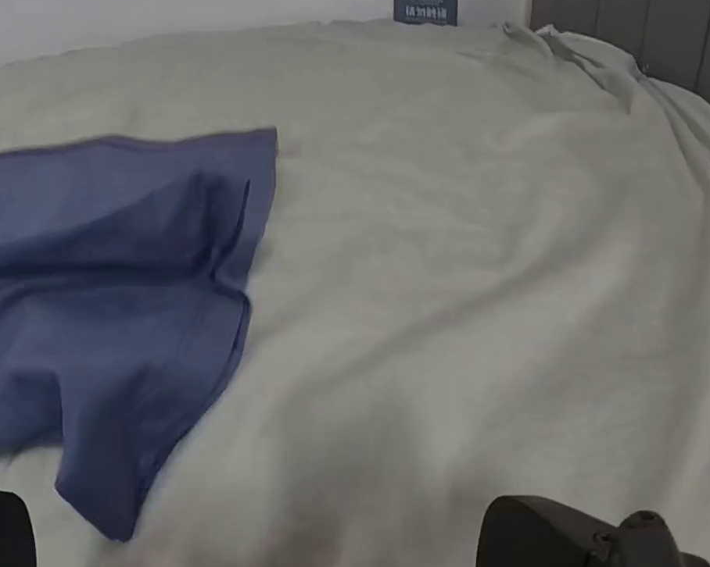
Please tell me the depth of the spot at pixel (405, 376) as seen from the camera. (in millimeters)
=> About 181 mm.
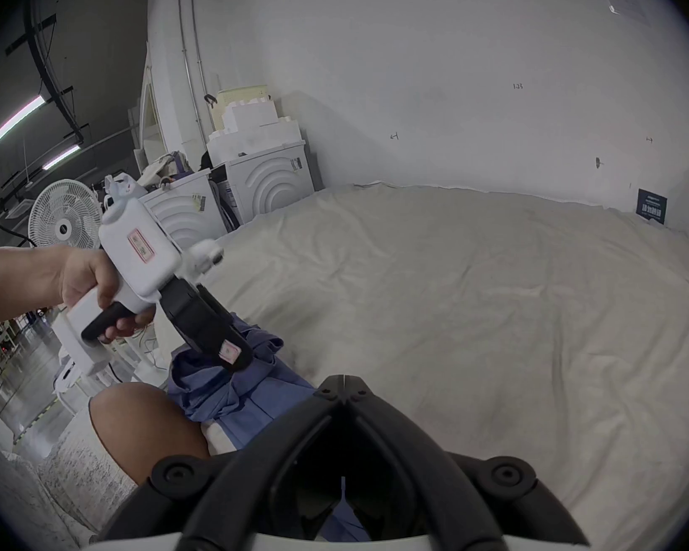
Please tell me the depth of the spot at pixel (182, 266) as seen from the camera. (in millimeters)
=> About 201 mm.
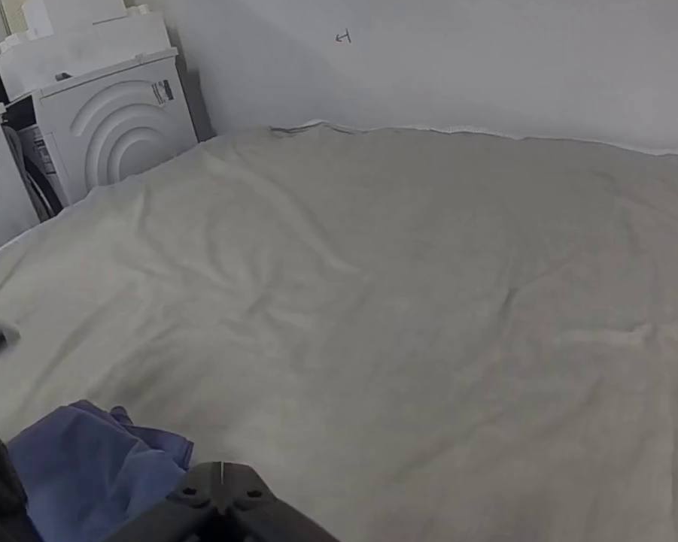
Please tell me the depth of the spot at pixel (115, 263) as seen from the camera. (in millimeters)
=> About 597 mm.
